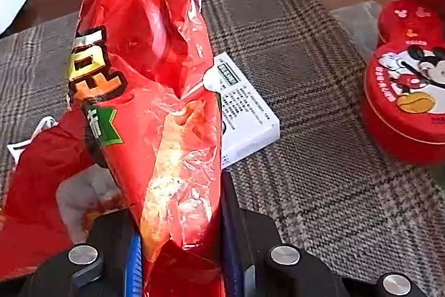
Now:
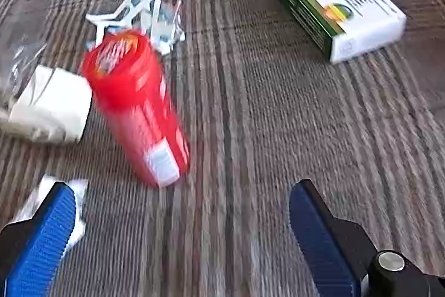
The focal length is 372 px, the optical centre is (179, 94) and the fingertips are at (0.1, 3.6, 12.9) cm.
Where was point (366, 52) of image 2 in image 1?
[245, 158]
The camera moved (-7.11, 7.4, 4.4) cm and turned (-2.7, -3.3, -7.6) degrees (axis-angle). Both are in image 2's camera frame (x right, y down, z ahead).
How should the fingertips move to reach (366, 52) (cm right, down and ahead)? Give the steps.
In image 1: (245, 158)
Lens distortion: too large to triangulate
Depth ≈ 23.8 cm
Right of the camera ≈ 13.3 cm
Down from the camera ≈ -3.0 cm
From the fingertips = (right, down, depth) − fingertips = (13.3, -3.0, 23.8) − (0.1, 3.6, 12.9) = (13.2, -6.6, 10.9) cm
Between the fingers? no
